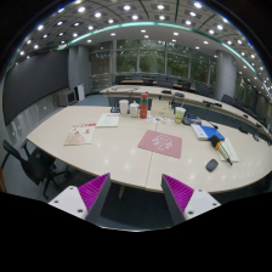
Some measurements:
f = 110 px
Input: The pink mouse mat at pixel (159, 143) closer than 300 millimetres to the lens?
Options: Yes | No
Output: No
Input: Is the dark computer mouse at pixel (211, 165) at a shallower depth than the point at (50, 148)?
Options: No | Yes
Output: Yes
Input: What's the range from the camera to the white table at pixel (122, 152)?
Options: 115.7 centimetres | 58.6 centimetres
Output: 58.6 centimetres
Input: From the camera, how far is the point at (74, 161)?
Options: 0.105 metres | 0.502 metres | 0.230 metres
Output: 0.502 metres
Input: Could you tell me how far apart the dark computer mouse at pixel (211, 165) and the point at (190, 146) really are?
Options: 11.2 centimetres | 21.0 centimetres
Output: 21.0 centimetres
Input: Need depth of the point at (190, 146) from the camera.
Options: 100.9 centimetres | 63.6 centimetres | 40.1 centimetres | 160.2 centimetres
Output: 63.6 centimetres
